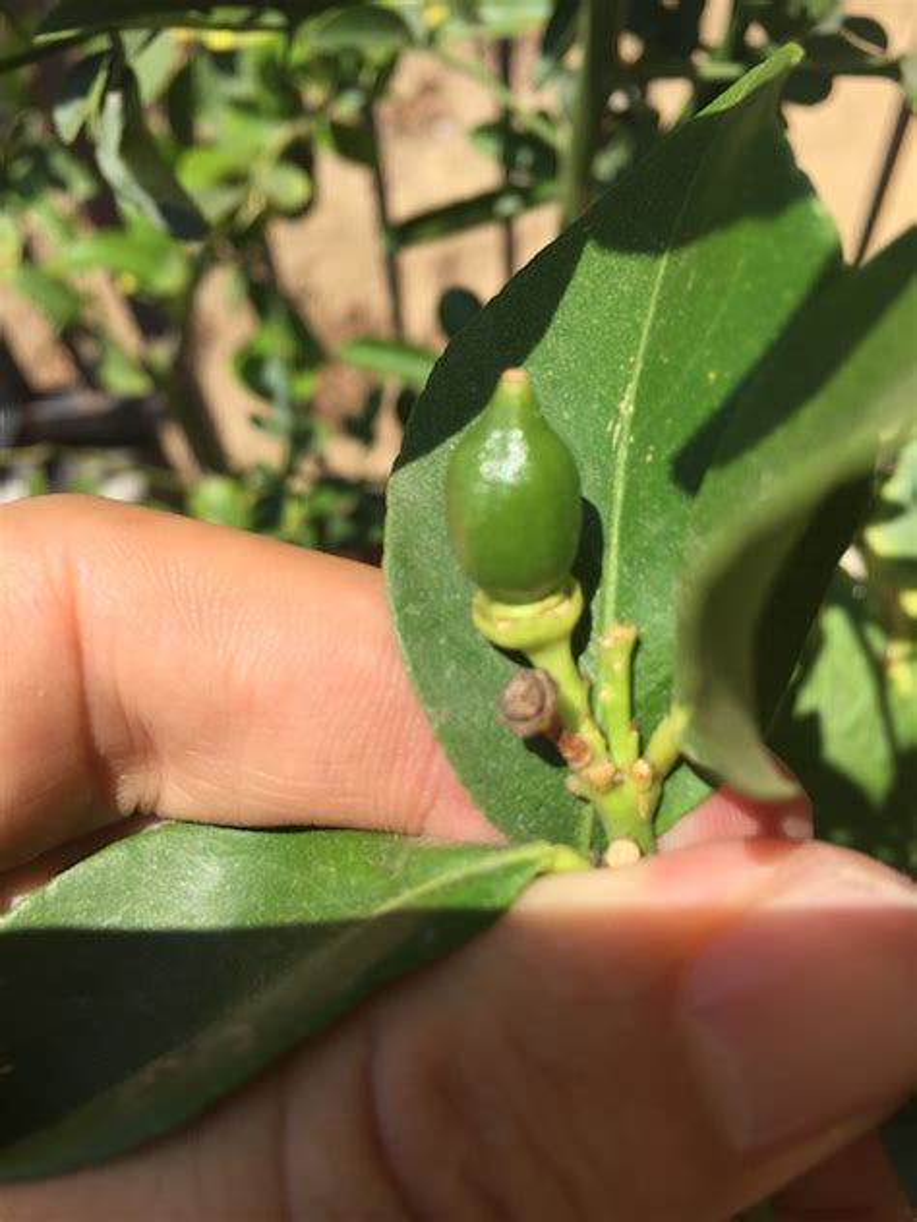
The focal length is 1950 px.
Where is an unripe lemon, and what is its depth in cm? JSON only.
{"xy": [513, 497], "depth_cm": 10.1}
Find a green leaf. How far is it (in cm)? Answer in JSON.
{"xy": [620, 414], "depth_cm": 11.2}
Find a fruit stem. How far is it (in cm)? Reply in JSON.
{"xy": [618, 693], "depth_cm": 11.1}
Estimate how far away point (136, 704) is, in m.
0.146
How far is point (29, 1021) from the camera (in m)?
0.119
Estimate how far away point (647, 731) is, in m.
0.112
